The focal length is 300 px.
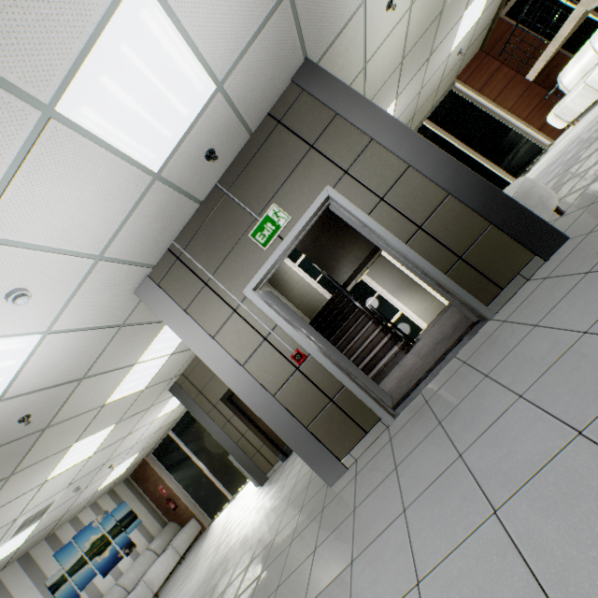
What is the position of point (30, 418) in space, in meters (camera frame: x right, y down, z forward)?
(-3.50, 1.55, 3.90)

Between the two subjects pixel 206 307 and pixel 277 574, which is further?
pixel 206 307

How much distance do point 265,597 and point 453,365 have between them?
2.67m

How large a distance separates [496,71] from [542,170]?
4208 millimetres

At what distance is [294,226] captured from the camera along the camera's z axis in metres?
3.37

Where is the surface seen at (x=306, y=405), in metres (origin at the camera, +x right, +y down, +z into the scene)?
(0.08, 1.19, 3.35)

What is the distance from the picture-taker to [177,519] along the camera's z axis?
34.7 ft

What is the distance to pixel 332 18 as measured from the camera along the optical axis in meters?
3.24

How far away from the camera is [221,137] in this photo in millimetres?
3176

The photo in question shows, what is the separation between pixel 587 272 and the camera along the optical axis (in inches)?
83.5

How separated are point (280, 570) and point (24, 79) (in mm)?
4153

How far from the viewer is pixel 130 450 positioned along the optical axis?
873 cm

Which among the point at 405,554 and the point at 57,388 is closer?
the point at 405,554

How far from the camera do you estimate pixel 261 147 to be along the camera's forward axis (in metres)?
3.49

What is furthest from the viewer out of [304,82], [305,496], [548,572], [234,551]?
[234,551]

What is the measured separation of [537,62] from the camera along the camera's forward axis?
783 cm

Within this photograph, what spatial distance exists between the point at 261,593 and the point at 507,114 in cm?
1161

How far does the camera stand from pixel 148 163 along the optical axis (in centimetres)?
269

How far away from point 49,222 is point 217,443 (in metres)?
9.93

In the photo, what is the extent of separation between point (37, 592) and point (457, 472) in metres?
10.9

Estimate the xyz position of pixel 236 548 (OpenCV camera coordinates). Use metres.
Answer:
(-0.99, 3.98, 4.78)

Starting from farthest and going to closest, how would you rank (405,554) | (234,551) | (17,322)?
(234,551), (17,322), (405,554)

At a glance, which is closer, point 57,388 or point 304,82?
point 304,82
